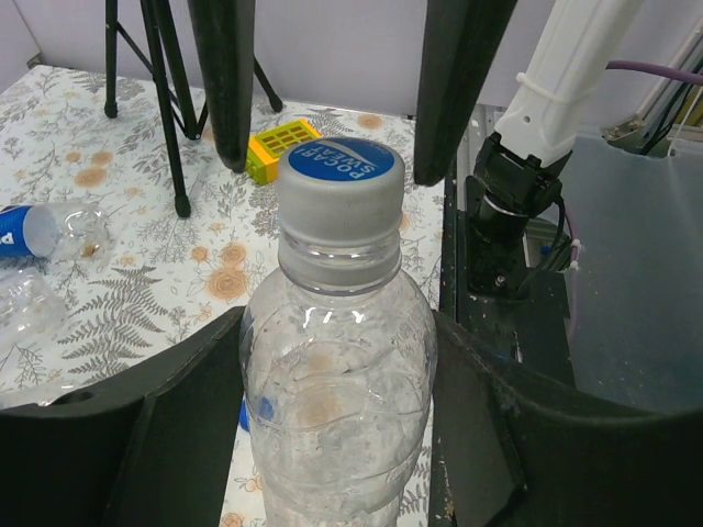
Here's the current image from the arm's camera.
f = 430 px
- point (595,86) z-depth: 14.1 inches
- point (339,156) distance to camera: 3.9 inches
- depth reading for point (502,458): 3.0 inches
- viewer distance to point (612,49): 13.1 inches
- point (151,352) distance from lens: 16.6 inches
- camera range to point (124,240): 19.9 inches
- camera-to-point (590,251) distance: 21.5 inches
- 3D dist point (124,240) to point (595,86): 20.0 inches
